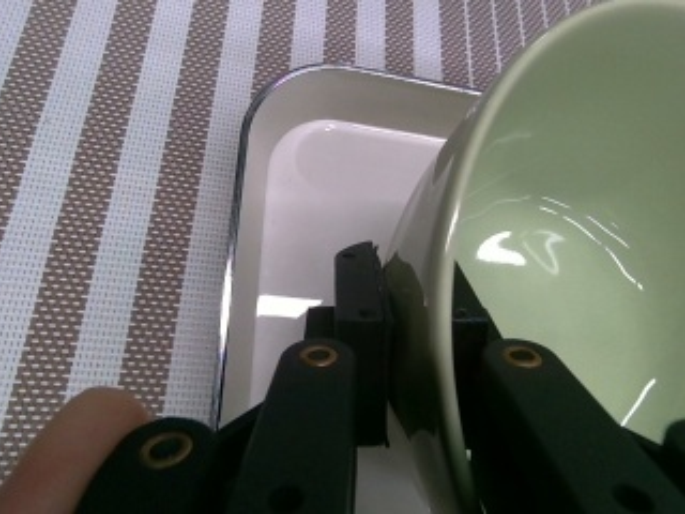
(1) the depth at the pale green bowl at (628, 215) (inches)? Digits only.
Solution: 4.7
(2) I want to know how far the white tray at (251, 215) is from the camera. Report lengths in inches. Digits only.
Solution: 5.1
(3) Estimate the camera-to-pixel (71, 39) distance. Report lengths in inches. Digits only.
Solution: 5.6
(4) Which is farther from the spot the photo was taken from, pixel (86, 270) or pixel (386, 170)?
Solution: pixel (386, 170)
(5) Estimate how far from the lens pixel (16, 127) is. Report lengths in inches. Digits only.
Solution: 5.1
